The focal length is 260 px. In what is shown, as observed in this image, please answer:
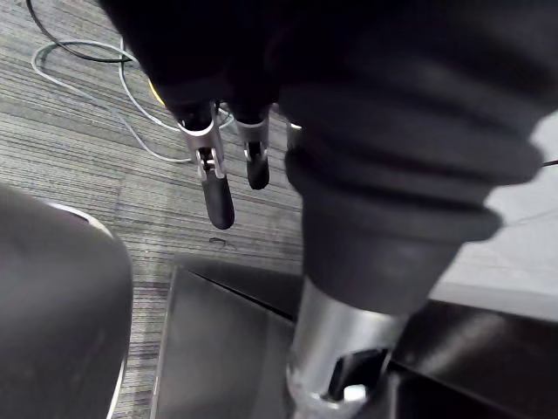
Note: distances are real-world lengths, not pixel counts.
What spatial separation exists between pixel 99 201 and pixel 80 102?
182mm

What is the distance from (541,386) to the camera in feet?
0.212

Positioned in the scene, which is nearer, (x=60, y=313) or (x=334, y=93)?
(x=334, y=93)

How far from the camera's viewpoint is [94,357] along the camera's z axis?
6.03 inches

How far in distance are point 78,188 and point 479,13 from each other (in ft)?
1.959

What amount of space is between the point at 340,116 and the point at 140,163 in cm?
56.3

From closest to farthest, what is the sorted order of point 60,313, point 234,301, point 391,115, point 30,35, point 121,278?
point 391,115
point 60,313
point 121,278
point 234,301
point 30,35

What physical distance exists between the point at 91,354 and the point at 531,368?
0.630ft

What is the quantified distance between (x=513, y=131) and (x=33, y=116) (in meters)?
0.640

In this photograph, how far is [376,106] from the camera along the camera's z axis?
5.5cm

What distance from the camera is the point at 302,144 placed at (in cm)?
8.2

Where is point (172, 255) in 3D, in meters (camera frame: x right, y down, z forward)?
(-0.238, 0.075, 0.555)

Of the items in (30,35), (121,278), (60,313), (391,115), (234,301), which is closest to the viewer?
(391,115)

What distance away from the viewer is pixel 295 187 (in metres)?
0.084

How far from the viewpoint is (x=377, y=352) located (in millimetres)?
97

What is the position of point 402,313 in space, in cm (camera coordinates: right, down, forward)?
(3.6, 2.9, 8.3)

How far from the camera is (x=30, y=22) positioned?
17.70 inches

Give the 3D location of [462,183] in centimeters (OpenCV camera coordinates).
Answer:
(4.0, -0.8, 6.0)

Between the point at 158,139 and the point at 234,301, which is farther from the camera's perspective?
the point at 158,139

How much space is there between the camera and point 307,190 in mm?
79

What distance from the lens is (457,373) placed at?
56 mm

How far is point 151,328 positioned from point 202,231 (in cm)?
21.5

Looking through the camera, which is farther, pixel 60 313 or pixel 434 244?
pixel 60 313
